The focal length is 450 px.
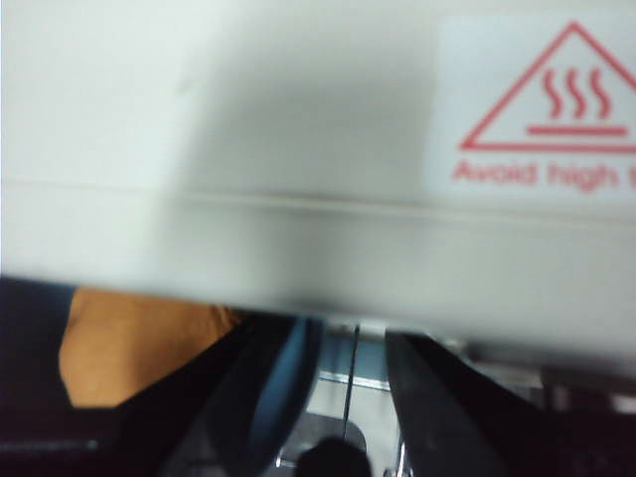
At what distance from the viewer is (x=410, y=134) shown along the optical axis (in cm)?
6.2

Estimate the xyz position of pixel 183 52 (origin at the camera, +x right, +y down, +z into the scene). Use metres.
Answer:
(-0.022, -0.028, 0.069)

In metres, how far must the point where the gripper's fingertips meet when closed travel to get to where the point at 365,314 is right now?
0.070

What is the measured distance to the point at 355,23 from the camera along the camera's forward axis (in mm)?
62

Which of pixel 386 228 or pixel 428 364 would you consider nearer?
pixel 386 228

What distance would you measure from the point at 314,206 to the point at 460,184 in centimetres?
2.1

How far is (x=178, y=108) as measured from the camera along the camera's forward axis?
0.070m

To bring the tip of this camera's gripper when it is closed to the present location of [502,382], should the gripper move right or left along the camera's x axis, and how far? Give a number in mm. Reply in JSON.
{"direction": "right", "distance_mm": 49}

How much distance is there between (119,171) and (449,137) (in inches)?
2.05

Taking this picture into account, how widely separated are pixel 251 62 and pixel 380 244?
0.108ft

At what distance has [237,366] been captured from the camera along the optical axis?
0.269ft

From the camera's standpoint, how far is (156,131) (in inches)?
2.80

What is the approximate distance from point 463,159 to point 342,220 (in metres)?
0.019

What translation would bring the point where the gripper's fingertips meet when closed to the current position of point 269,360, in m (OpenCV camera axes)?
(-0.013, 0.002, -0.033)

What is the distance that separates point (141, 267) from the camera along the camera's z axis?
0.074 metres

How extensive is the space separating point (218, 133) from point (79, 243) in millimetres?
31

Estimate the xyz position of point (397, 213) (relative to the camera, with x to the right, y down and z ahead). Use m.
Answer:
(0.010, -0.003, 0.063)

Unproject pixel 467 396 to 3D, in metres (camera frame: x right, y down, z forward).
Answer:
(0.022, 0.025, 0.072)

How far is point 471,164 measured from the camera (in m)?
0.060

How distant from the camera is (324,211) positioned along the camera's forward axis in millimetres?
65

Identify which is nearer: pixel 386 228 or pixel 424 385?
pixel 386 228

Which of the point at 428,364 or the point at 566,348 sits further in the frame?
the point at 428,364

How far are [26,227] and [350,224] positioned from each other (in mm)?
58

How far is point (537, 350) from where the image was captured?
62 mm
